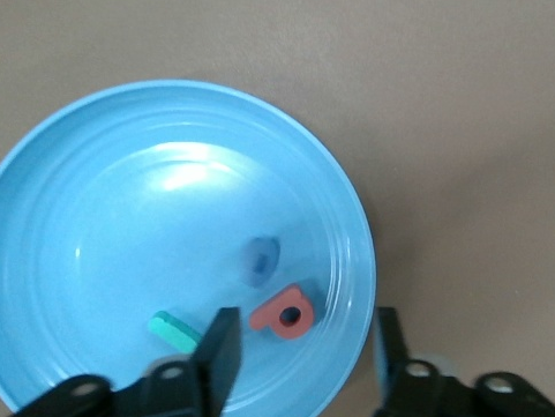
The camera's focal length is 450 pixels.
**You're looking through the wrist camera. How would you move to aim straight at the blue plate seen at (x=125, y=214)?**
Left 0.100 meters, up 0.028 meters

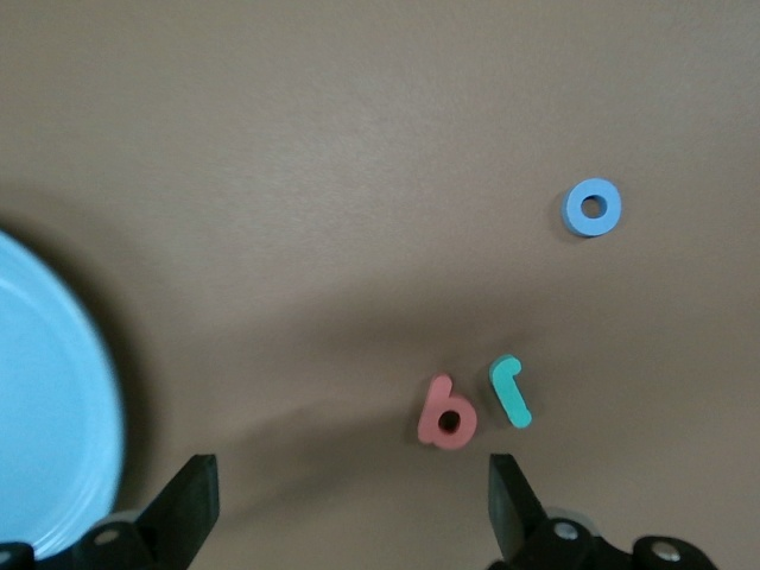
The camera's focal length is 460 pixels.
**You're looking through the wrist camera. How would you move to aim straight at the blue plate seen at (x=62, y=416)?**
Left 0.135 meters, up 0.002 meters

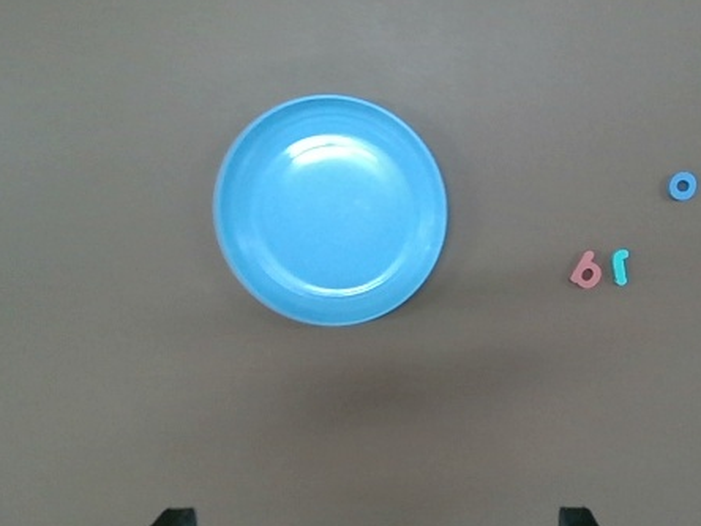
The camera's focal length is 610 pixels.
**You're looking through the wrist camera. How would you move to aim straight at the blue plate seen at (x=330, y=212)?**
Left 0.068 meters, up 0.097 meters

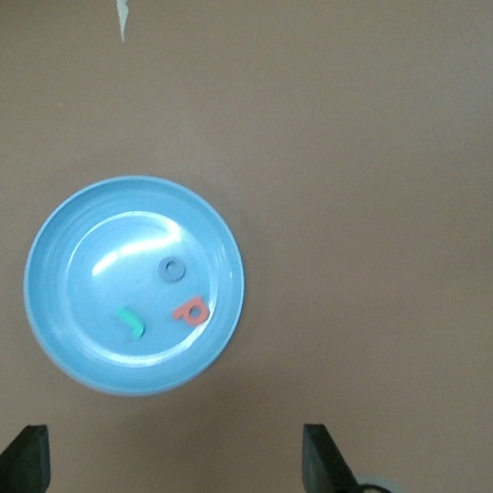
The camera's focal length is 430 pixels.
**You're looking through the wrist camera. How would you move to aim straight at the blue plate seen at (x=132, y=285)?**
Left 0.058 meters, up 0.027 meters

